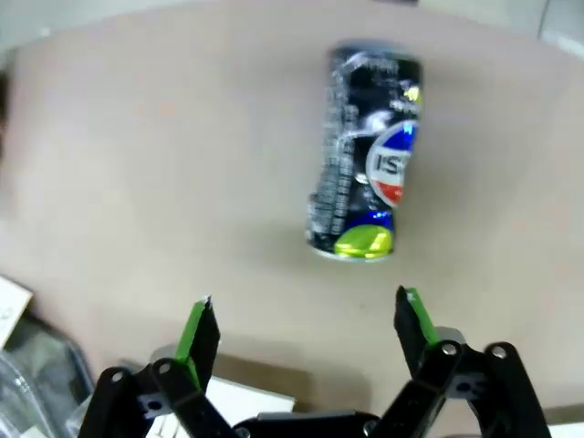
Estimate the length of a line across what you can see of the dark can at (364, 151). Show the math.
Physical size ≈ 4.6 cm
Edges: (322, 145), (410, 158)
Size in the image = sqrt((410 - 322)^2 + (158 - 145)^2) = 89 px
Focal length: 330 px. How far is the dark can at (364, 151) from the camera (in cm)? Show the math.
Distance from the camera = focal length * physical size / size in the image = 330 * 4.6 / 89 = 17.1 cm
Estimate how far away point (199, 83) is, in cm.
21.5
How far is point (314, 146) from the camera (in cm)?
20.8
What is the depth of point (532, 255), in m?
0.19
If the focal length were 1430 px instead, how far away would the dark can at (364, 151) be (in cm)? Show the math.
Distance from the camera = focal length * physical size / size in the image = 1430 * 4.6 / 89 = 73.9 cm
